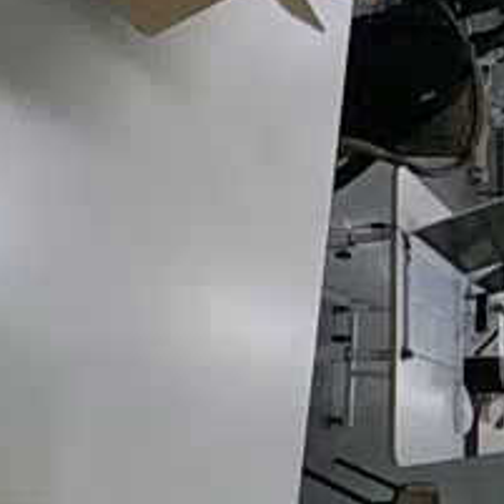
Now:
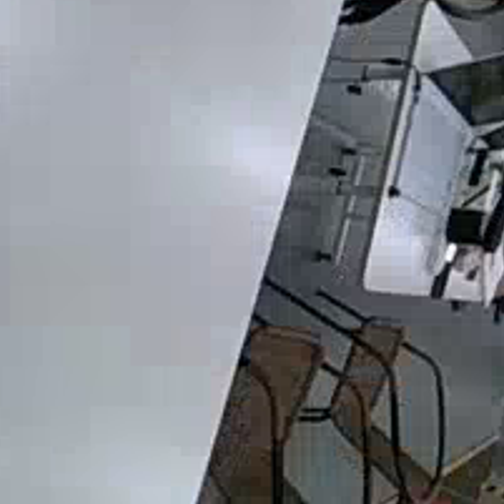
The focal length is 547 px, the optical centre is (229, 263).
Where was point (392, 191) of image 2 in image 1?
[405, 353]
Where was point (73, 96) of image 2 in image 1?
[70, 337]
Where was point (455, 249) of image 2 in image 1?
[477, 400]
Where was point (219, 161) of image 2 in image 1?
[236, 372]
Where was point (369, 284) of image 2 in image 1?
[402, 458]
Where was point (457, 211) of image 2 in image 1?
[471, 360]
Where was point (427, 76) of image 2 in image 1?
[414, 235]
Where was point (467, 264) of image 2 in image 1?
[493, 413]
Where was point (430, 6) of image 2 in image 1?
[401, 171]
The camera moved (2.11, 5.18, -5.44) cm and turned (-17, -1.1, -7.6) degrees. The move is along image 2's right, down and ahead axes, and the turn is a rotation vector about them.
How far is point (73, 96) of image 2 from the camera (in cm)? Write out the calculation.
Match in image 1: (70, 337)
Lens distortion: small
Without the rotation = (70, 337) rotated by (17, 1.1, 7.6) degrees = (82, 153)
Parallax in y = 153 - 96 = 57 px
Pixels from centre = 153 - 263 = -110 px
Depth = (focal length * move down - pixels from centre * move ahead) / parallax = (547 * 5.18 - (-110) * (-5.44)) / 57 = (2833.46 - 598.4) / 57 = 2235.06 / 57 = 39.2 cm
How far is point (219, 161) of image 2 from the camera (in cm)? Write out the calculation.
Match in image 1: (236, 372)
Lens distortion: small
Without the rotation = (236, 372) rotated by (17, 1.1, 7.6) degrees = (243, 209)
Parallax in y = 209 - 161 = 48 px
Pixels from centre = 209 - 263 = -54 px
Depth = (focal length * move down - pixels from centre * move ahead) / parallax = (547 * 5.18 - (-54) * (-5.44)) / 48 = (2833.46 - 293.76) / 48 = 2539.7 / 48 = 52.9 cm
